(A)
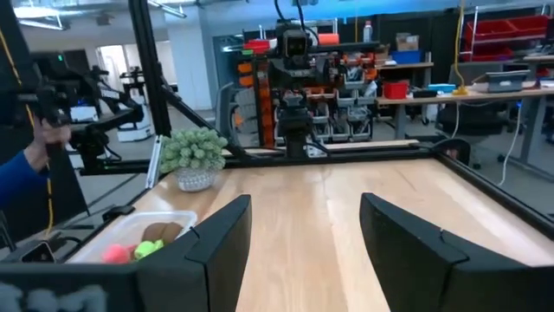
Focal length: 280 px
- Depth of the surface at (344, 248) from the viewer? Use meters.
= 0.42
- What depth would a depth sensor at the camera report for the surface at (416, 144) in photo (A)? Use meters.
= 0.78
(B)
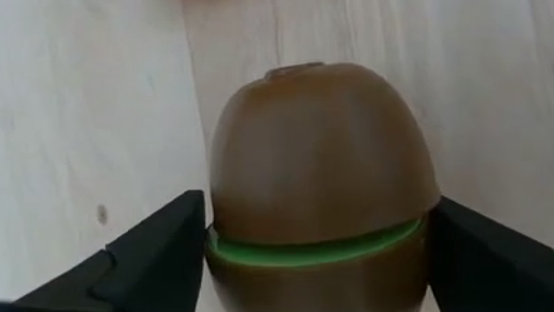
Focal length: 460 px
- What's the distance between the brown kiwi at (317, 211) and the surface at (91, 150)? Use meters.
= 0.09
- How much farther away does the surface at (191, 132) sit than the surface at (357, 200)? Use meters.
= 0.05
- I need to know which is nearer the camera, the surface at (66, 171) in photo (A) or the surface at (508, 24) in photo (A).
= surface at (66, 171) in photo (A)
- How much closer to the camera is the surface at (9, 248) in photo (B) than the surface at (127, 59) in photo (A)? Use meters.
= 4.28
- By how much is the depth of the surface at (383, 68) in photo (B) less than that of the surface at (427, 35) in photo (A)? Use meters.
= 4.62
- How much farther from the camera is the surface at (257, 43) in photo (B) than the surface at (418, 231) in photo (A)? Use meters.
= 0.06
